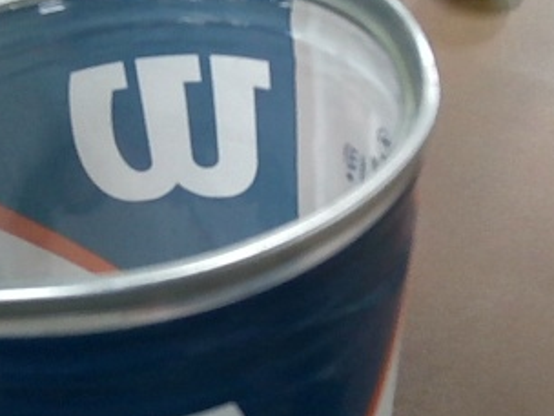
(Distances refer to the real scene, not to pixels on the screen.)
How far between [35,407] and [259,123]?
74mm

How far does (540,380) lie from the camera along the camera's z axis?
0.966 feet

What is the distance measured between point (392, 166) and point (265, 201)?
0.195ft

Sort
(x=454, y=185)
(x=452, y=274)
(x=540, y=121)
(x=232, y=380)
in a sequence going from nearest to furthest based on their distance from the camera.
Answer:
1. (x=232, y=380)
2. (x=452, y=274)
3. (x=454, y=185)
4. (x=540, y=121)

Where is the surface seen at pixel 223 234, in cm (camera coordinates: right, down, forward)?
(-1.1, 0.5, 14.3)

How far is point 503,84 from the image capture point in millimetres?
455

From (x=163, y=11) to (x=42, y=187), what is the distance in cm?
4.0

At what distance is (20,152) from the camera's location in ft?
0.425

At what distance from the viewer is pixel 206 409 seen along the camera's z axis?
0.251ft

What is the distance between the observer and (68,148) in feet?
0.440

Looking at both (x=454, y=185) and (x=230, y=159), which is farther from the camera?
(x=454, y=185)

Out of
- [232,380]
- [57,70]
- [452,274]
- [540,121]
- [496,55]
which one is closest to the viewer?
[232,380]

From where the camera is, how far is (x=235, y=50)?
128mm

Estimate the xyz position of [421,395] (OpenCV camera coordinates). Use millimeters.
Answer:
(59, 76, 288)

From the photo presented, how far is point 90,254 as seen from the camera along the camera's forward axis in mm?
142

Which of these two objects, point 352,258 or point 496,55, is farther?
point 496,55

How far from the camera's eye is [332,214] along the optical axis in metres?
0.074

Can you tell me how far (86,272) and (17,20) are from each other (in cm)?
5.1

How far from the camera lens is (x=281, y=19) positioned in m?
0.122

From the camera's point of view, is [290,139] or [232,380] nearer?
[232,380]

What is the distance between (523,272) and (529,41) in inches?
8.66

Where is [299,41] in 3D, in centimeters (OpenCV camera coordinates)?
(0.4, -2.9, 12.2)

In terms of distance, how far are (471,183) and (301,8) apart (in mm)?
284
